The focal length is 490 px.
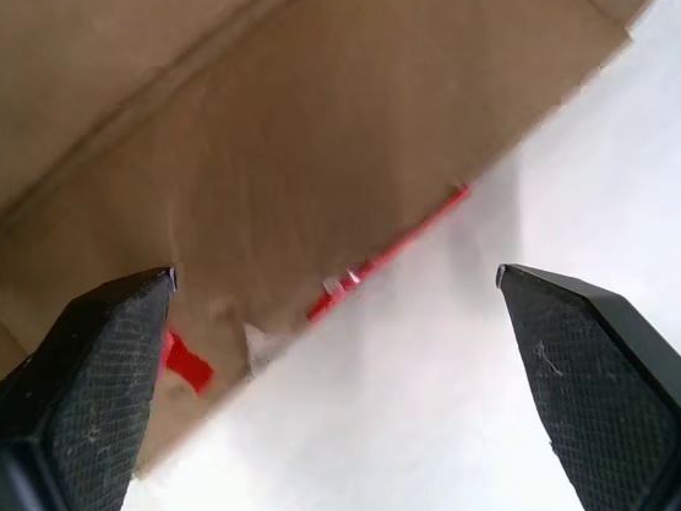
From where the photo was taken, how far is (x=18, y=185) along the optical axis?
0.320 feet

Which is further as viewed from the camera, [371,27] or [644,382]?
[371,27]

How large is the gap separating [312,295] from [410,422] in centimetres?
4.7

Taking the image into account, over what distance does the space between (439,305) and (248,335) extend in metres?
0.048

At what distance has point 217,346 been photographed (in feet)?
0.331

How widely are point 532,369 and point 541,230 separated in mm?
42

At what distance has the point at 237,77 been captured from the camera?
0.105 m

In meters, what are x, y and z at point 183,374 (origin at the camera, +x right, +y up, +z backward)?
(-0.033, -0.025, -0.101)

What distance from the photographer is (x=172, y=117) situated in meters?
0.104

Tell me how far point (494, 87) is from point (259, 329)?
0.072 meters

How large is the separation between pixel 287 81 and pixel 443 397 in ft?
0.279

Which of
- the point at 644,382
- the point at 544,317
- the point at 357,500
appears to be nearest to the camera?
the point at 644,382

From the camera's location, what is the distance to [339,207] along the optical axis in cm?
10.2

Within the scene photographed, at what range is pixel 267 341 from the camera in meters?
0.100

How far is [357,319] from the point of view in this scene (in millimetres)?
121

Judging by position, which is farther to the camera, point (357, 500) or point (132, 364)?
point (357, 500)

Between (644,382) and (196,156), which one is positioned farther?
(196,156)

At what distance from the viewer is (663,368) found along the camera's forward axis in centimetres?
6.4

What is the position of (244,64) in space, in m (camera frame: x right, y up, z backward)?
(-0.021, 0.042, -0.105)

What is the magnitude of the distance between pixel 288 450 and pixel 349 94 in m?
0.086

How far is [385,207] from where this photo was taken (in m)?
0.101

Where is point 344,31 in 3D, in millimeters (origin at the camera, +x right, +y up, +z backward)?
(1, 50, -107)

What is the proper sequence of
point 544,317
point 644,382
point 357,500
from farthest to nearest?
point 357,500, point 544,317, point 644,382
